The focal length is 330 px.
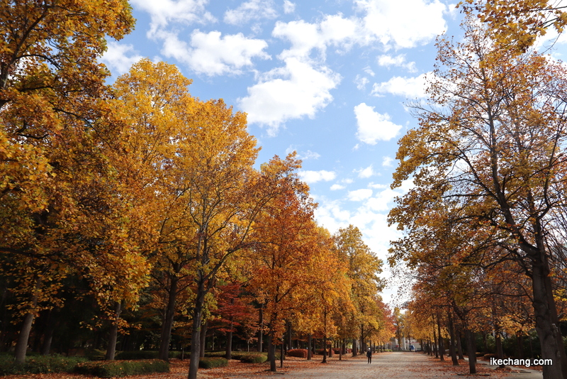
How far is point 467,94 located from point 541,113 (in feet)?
9.31

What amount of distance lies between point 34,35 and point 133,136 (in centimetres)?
616

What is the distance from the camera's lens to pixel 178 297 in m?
27.3

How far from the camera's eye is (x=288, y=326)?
107 feet

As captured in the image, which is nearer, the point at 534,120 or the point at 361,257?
the point at 534,120

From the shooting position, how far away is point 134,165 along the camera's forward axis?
1224 cm

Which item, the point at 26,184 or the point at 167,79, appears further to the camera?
the point at 167,79

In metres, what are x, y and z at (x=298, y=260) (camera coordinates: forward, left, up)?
(20.42, -0.94, -4.33)

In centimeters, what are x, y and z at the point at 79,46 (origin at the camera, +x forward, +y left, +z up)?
(858, 526, 369)

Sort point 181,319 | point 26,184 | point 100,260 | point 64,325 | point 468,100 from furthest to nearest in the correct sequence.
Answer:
point 181,319 → point 64,325 → point 468,100 → point 100,260 → point 26,184

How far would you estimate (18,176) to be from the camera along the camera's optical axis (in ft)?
20.6

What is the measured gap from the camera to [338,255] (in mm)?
40219

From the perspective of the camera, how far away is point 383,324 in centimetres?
5500

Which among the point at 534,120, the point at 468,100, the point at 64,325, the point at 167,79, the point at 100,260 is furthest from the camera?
the point at 64,325

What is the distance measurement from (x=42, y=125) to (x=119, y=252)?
3396mm

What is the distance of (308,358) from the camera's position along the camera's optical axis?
37.8 meters

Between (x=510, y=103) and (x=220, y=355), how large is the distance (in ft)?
106

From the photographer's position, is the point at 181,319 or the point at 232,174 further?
the point at 181,319

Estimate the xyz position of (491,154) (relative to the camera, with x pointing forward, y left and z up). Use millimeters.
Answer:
(11992, -7508, 1266)

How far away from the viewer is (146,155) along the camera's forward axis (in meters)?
15.4

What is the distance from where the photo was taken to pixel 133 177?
1226 cm

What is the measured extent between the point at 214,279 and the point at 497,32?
16.7m

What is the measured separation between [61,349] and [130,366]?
74.7 ft
